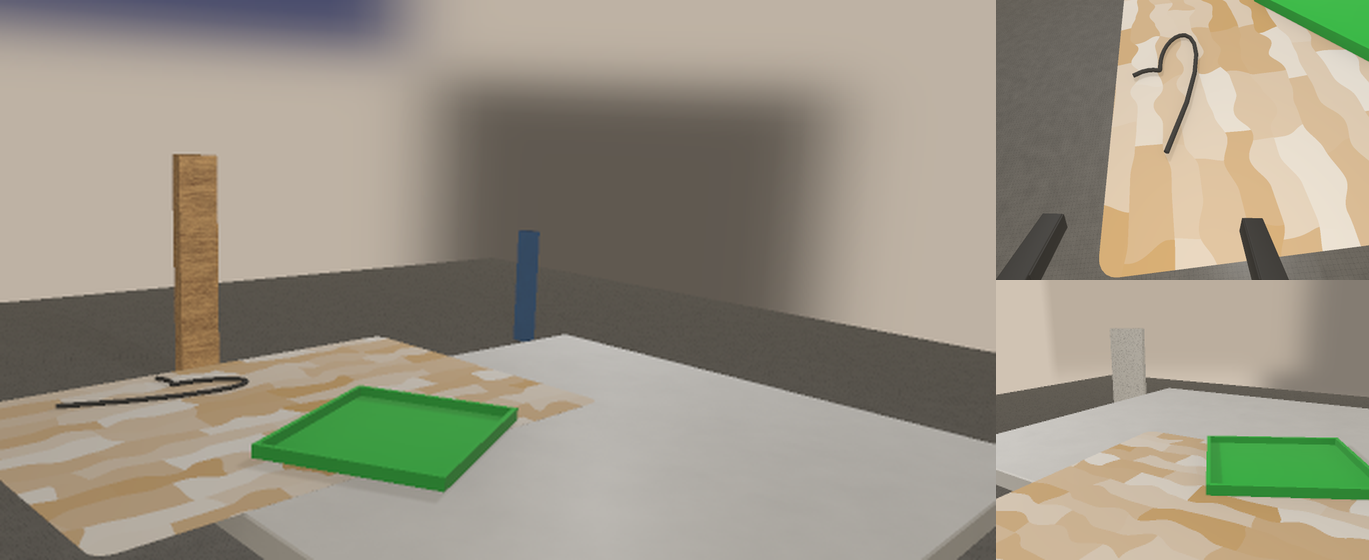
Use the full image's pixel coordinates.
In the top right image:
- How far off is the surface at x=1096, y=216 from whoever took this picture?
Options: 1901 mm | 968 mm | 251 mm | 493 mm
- 968 mm
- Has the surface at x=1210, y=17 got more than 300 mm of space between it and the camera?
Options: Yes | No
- Yes
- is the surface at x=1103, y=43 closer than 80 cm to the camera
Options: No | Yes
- No
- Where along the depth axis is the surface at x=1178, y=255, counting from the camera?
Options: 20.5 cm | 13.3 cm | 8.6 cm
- 20.5 cm
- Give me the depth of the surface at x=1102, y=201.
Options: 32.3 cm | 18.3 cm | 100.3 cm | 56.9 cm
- 100.3 cm
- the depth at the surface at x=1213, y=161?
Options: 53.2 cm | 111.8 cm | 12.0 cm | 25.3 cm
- 25.3 cm
